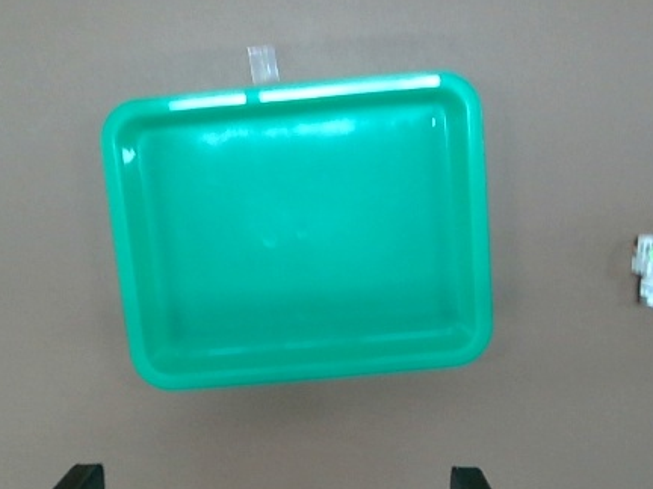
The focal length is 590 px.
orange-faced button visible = 0
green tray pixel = (298,228)
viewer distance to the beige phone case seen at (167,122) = beige phone case not visible
